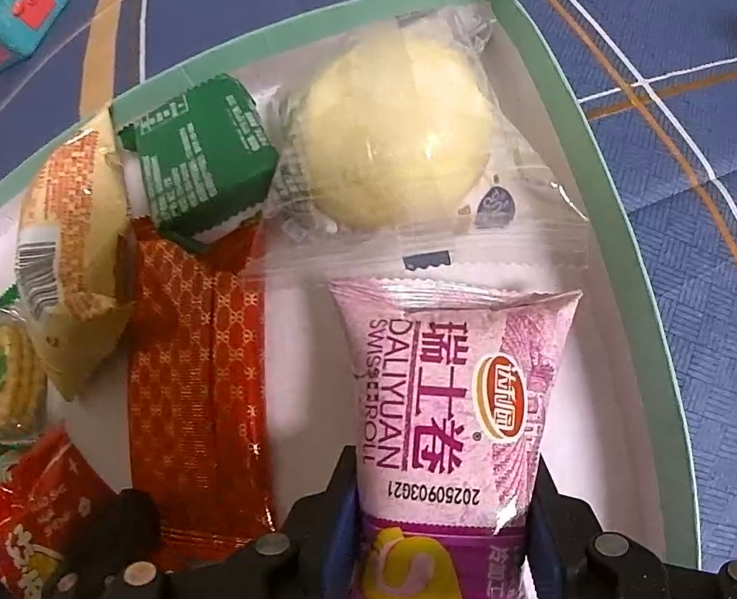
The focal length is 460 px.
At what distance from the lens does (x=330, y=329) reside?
139 millimetres

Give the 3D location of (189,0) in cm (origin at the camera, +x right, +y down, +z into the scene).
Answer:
(-10.8, -17.1, 20.4)

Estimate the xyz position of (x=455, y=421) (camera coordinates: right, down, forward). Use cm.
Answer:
(1.8, 2.6, 9.2)

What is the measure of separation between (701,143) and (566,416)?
117mm

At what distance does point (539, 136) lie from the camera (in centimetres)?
13.5

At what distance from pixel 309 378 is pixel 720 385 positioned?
0.133 meters

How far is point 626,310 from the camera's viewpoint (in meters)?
0.107

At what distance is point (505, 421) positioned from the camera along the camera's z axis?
0.091 m

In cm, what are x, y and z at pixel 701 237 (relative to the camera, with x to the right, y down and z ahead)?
(11.2, -2.4, 12.3)

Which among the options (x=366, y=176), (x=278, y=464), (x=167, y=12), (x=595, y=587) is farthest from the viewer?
(x=167, y=12)

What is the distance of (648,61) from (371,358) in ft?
0.537

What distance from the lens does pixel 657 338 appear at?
9.5 cm

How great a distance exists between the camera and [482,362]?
0.096 meters

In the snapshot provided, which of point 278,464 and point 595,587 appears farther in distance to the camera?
point 278,464

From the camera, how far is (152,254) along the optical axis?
0.485 feet

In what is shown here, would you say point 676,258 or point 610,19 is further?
point 610,19

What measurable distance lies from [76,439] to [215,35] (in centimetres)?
19.2

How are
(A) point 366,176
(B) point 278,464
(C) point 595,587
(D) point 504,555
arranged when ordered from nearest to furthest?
1. (C) point 595,587
2. (D) point 504,555
3. (A) point 366,176
4. (B) point 278,464

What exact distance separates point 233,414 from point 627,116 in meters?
0.170

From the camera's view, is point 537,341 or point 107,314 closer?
point 537,341

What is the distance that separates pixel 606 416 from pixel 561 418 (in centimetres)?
1.4

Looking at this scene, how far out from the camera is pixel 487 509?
85 millimetres

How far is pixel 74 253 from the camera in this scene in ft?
0.440
